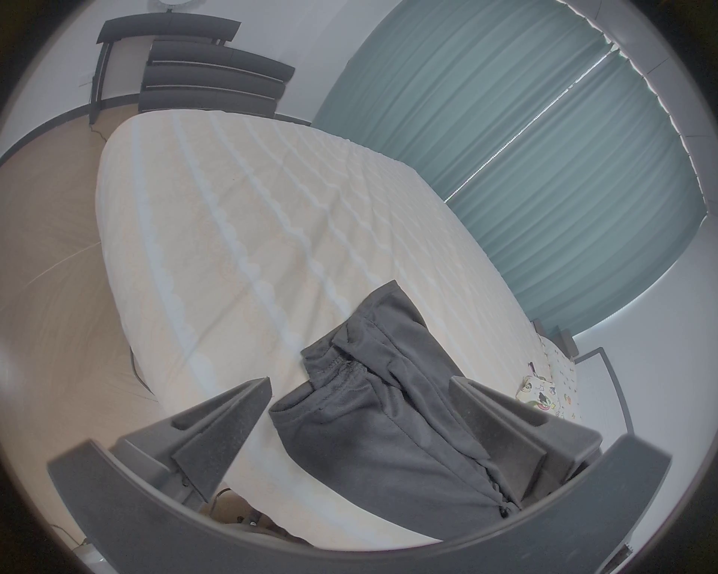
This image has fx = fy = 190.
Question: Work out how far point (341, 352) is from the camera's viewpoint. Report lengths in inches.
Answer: 6.9 inches

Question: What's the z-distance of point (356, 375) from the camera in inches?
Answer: 6.6 inches

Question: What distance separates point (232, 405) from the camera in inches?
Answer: 2.4 inches

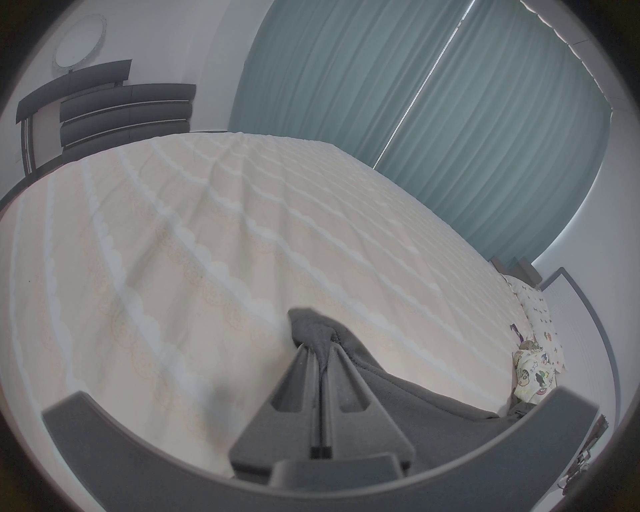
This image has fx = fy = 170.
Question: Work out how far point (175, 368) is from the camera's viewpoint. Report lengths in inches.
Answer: 3.3 inches

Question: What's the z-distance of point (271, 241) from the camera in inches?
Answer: 7.9 inches

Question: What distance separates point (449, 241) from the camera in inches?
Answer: 24.7 inches

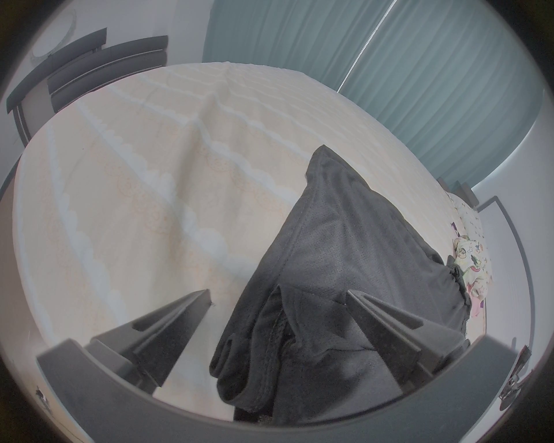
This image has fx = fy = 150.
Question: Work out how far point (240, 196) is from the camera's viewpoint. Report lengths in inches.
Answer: 4.7 inches

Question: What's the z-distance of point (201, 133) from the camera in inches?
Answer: 5.4 inches

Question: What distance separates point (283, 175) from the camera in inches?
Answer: 5.9 inches

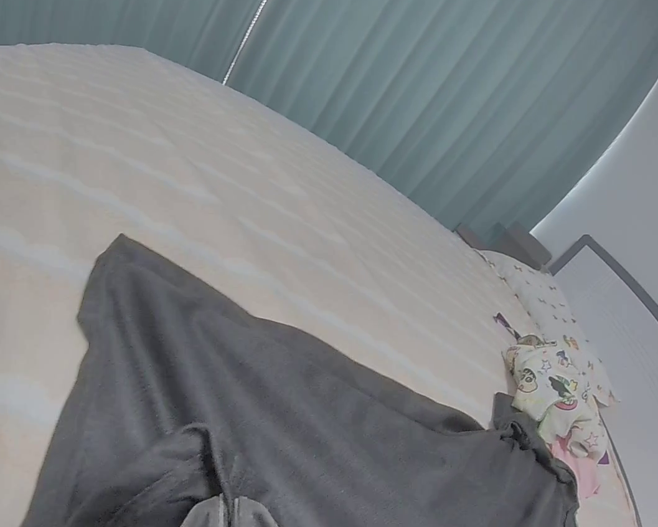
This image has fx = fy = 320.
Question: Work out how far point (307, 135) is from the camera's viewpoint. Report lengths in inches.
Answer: 40.6 inches

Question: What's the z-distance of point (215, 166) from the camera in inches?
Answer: 14.2 inches

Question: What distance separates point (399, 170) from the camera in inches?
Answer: 63.3 inches

